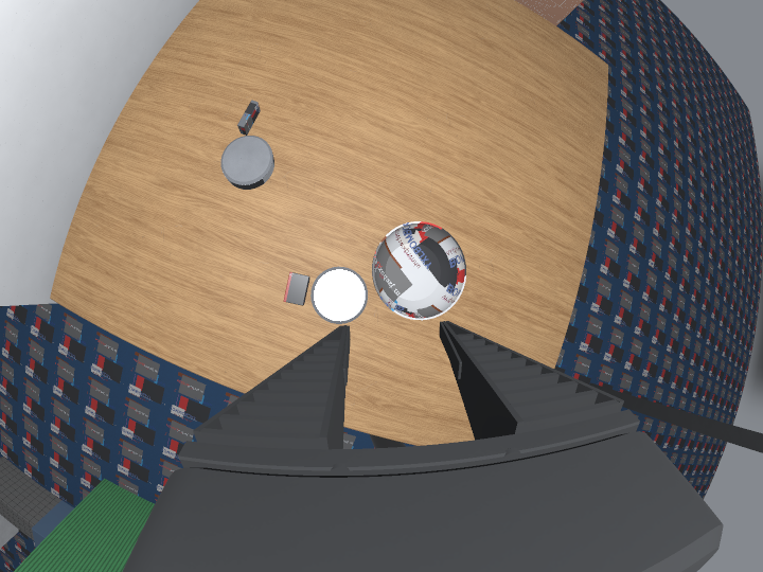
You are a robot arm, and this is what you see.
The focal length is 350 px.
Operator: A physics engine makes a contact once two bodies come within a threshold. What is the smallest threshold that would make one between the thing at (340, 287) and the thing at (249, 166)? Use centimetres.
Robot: 17.6 centimeters.
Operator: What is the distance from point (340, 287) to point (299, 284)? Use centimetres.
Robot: 6.2 centimeters.
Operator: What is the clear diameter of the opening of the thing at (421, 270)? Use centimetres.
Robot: 14.5 centimeters.
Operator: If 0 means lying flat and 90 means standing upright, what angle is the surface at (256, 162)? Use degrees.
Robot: 0 degrees.
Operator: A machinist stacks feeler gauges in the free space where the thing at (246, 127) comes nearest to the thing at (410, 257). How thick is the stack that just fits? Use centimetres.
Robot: 29.0 centimeters.
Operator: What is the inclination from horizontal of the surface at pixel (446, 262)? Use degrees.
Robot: 45 degrees.
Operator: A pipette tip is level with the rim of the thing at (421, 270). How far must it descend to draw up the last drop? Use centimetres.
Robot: 4.1 centimeters.
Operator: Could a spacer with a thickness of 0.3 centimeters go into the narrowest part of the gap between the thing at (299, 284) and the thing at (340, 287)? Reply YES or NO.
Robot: YES.
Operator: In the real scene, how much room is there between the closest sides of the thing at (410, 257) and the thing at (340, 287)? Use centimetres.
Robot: 2.0 centimeters.
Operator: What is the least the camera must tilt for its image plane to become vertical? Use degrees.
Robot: 79 degrees.
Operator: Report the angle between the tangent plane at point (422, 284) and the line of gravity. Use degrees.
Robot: 90 degrees.
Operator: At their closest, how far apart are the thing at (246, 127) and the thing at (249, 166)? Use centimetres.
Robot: 1.4 centimeters.
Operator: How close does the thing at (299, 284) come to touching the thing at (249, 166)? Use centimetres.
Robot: 15.3 centimeters.
